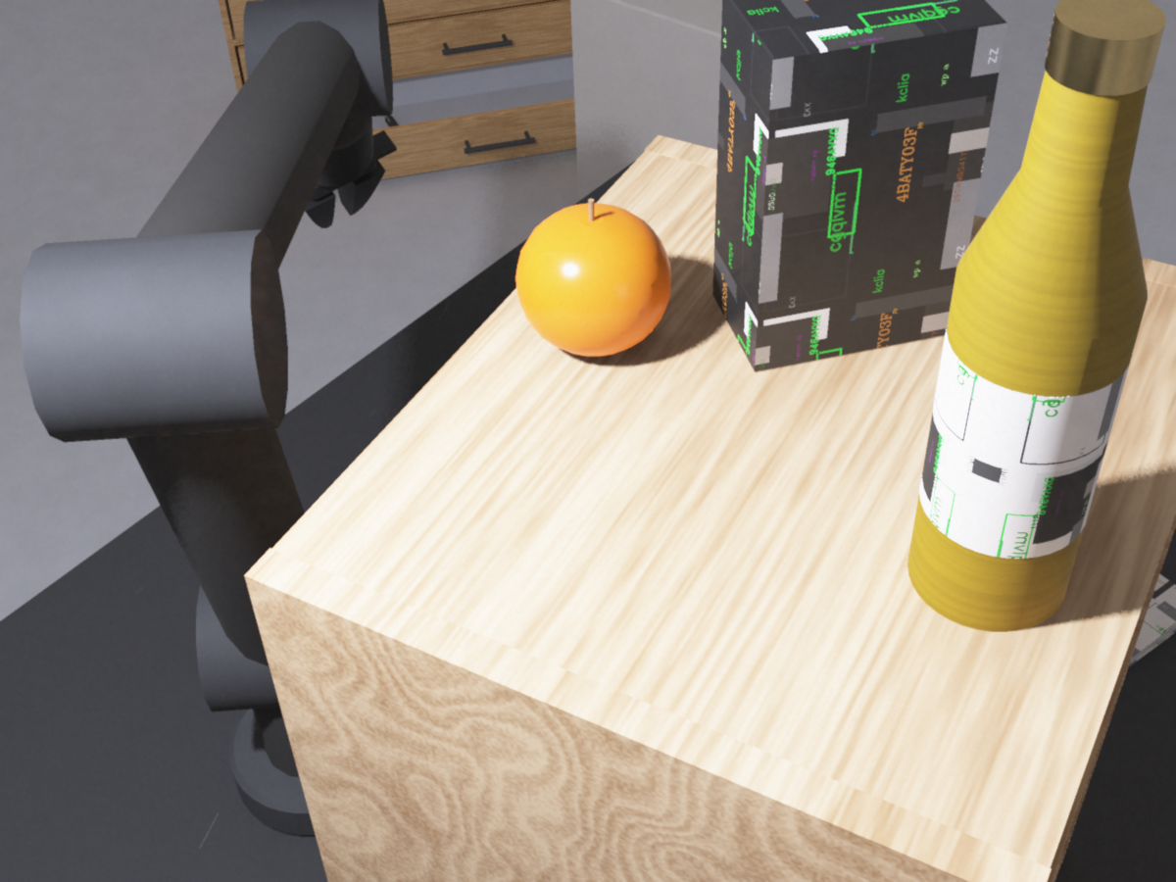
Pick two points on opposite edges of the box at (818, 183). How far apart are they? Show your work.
Actual size ≈ 11.2 cm
Endpoints: (716, 180), (978, 189)
Size in pixels = √((978 − 716)² + (189 − 180)²) = 262 px
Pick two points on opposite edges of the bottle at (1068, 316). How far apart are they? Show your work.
Actual size ≈ 5.8 cm
Endpoints: (951, 296), (1139, 328)
Size in pixels = √((1139 − 951)² + (328 − 296)²) = 191 px
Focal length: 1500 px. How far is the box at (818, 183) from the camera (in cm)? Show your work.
Distance = focal length × actual size / size in pixels = 1500 × 11.2 / 262 = 64.1 cm
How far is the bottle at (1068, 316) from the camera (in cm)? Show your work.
Distance = focal length × actual size / size in pixels = 1500 × 5.8 / 191 = 45.5 cm
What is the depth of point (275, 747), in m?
1.031
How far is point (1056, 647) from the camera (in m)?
0.548
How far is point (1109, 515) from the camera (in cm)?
59.6
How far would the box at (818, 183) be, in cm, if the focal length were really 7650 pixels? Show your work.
Distance = focal length × actual size / size in pixels = 7650 × 11.2 / 262 = 327.0 cm
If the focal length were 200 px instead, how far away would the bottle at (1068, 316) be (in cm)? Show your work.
Distance = focal length × actual size / size in pixels = 200 × 5.8 / 191 = 6.1 cm
